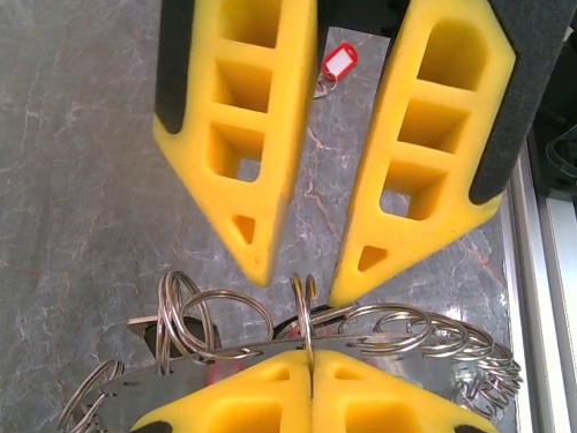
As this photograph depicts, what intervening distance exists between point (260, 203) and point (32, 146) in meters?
0.31

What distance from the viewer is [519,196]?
1.113 ft

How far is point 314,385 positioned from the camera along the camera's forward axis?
0.08 m

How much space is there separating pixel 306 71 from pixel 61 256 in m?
0.25

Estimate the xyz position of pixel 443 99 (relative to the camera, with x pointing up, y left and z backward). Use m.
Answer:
(0.020, -0.027, -0.076)

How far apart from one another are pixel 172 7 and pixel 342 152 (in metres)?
0.28

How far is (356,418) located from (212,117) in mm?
57

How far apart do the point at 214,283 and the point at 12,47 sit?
0.922ft

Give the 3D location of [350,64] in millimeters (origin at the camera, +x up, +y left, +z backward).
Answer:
(135, -55, -397)

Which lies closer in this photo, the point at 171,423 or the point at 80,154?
the point at 171,423

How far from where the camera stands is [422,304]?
0.938ft

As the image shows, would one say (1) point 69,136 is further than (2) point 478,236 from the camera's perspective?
Yes

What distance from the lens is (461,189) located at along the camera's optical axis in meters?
0.08

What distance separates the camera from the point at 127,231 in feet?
0.98

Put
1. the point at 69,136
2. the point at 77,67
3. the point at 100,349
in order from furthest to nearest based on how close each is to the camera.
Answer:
1. the point at 77,67
2. the point at 69,136
3. the point at 100,349

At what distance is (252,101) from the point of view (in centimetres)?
9.3

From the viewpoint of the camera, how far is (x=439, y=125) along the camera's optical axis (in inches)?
3.27

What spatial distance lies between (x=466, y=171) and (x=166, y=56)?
58mm

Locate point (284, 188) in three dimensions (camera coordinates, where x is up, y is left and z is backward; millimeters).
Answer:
(5, 1, -88)

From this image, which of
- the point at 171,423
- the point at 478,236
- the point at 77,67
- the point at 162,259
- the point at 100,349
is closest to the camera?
the point at 171,423

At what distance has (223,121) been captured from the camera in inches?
3.27

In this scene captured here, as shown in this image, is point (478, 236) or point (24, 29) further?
point (24, 29)

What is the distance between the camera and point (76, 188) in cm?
31.5
